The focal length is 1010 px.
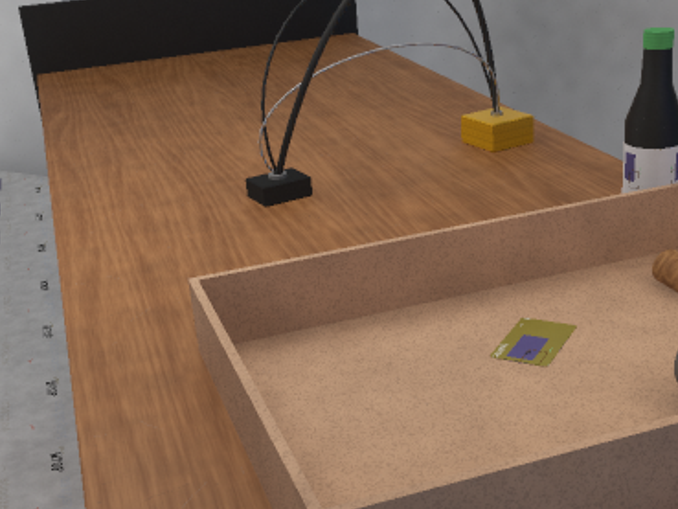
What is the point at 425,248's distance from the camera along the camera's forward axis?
0.991 meters

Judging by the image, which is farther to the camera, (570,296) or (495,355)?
(570,296)

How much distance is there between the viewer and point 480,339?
929mm

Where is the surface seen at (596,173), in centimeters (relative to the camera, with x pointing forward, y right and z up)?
(135.9, 34.6, 10.8)

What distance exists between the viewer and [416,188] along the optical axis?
1363 mm

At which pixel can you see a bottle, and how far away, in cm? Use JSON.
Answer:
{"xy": [655, 120], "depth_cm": 104.5}

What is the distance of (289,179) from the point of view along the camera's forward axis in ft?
4.434

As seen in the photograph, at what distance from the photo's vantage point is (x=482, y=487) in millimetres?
607

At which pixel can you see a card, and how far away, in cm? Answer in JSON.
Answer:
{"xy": [533, 342], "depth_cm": 91.1}

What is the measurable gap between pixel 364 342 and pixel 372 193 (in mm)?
447

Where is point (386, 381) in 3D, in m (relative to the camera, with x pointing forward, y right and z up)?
(0.869, 0.041, -0.110)

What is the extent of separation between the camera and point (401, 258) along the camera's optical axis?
98.6 centimetres

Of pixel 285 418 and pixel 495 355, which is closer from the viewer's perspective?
pixel 285 418

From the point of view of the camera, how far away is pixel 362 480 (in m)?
0.733

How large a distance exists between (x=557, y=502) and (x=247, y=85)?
5.084 ft

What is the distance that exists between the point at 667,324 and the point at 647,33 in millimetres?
307

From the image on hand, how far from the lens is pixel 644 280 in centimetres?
102.0

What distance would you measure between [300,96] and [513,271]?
0.408 m
